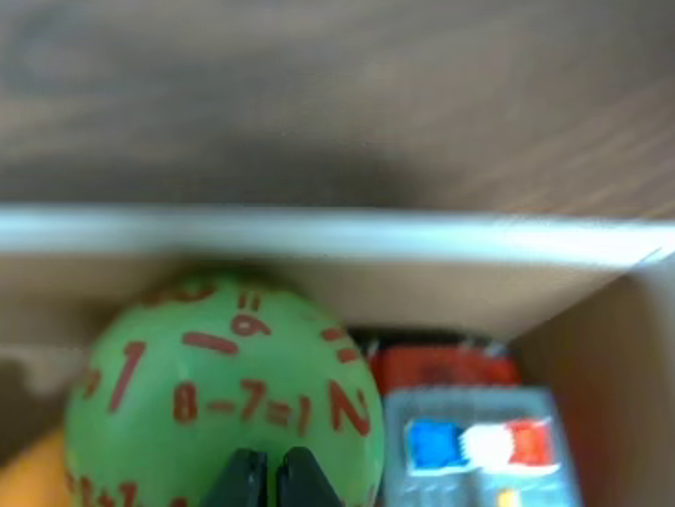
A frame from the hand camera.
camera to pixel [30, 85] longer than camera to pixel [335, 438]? Yep
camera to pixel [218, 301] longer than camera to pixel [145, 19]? Nope
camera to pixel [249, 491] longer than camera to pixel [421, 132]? Nope
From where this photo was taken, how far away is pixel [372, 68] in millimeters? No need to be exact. 252 millimeters
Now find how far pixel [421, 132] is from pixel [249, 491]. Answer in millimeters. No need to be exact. 190 millimeters
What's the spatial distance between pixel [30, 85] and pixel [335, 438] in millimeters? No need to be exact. 205 millimeters
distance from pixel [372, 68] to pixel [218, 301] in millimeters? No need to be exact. 169 millimeters
